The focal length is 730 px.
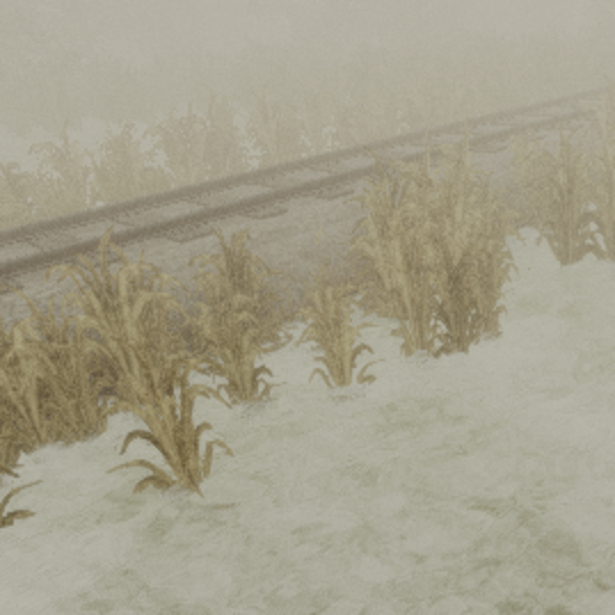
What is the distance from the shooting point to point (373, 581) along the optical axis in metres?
5.18

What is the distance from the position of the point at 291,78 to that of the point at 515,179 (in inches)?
599

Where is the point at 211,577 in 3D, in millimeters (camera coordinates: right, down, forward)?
(-712, 2076, 5592)

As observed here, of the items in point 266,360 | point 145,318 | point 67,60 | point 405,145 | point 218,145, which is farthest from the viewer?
point 67,60

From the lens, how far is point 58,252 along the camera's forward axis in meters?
9.89

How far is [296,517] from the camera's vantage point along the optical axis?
610 centimetres

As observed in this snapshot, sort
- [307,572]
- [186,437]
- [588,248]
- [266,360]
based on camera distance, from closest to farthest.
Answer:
[307,572] < [186,437] < [266,360] < [588,248]

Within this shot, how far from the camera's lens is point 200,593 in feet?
17.9

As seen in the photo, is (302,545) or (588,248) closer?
(302,545)

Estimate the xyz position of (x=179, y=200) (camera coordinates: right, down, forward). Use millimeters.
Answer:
(-1842, -1550, 12347)

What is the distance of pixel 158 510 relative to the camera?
6.57 metres

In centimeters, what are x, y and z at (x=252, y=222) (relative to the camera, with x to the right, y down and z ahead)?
(-66, -110, 1086)

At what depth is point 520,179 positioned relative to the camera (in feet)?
39.0

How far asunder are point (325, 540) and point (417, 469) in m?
1.16

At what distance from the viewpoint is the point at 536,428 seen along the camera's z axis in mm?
6703

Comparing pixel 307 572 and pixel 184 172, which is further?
pixel 184 172

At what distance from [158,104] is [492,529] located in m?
24.6

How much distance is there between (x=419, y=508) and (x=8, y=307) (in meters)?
5.33

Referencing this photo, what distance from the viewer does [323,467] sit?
6.75 m

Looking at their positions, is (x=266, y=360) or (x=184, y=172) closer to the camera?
(x=266, y=360)

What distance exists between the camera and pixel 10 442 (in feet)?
22.9

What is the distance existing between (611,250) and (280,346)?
4.69 meters

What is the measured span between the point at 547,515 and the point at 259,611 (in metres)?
2.34
